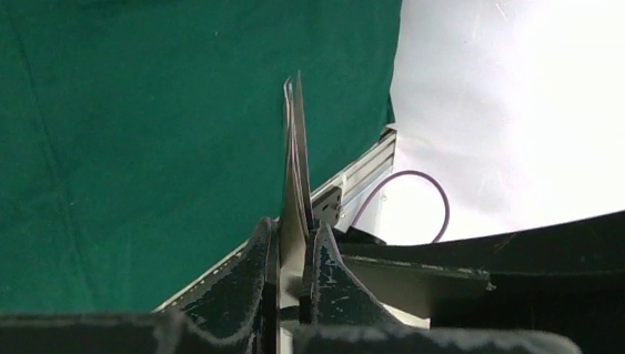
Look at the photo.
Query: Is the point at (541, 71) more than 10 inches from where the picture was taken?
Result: yep
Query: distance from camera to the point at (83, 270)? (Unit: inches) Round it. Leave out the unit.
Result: 16
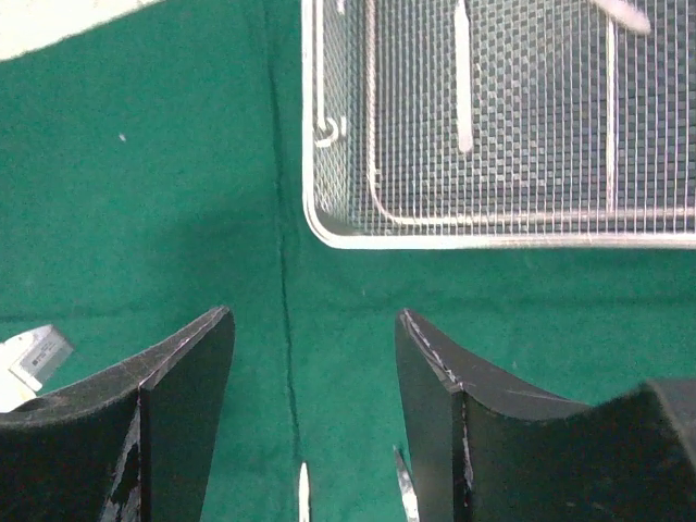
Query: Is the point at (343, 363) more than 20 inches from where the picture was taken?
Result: nope
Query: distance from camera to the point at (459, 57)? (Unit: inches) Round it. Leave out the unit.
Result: 13
